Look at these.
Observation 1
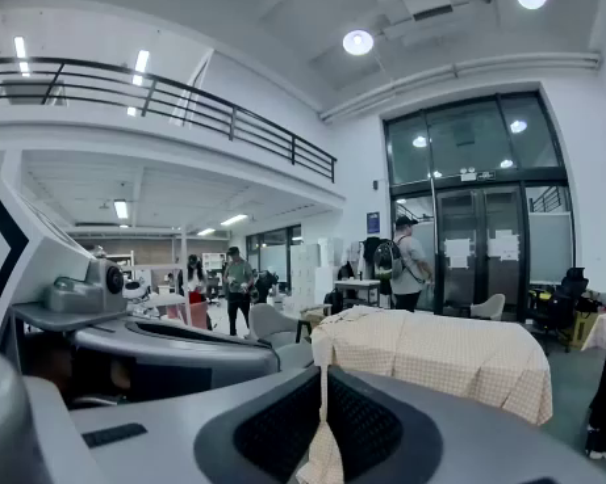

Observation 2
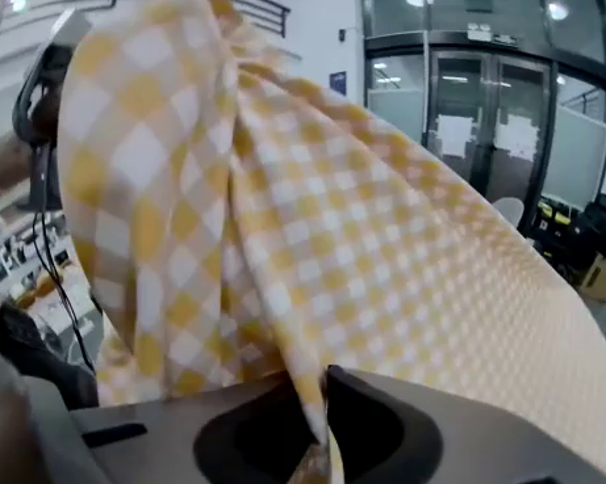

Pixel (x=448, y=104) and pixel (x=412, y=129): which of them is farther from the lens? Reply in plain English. The more distant is pixel (x=412, y=129).
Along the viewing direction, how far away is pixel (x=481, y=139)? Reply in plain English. 190 cm.
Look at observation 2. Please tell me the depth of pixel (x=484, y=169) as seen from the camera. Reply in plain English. The depth is 200 cm.
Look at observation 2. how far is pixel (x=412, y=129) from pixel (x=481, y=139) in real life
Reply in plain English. Just about 98 cm.
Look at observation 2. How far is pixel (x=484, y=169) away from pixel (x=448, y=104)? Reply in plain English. The distance is about 101 cm.
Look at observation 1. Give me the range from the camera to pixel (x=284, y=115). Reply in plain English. About 379 cm from the camera.
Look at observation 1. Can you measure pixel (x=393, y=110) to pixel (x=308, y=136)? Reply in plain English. I'd say 200 cm.
